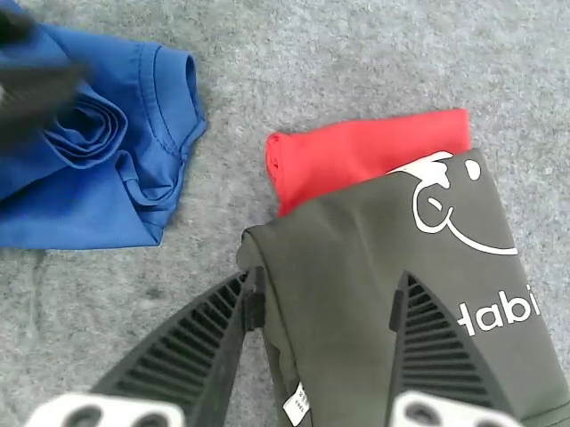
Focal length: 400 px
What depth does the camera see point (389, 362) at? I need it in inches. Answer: Looks like 8in.
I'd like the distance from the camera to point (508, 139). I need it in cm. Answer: About 31cm from the camera.
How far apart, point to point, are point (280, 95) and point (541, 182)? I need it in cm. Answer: 21cm
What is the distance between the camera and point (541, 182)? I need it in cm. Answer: Maybe 31cm.
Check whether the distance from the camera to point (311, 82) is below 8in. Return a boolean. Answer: false
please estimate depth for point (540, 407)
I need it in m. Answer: Estimated at 0.22m.
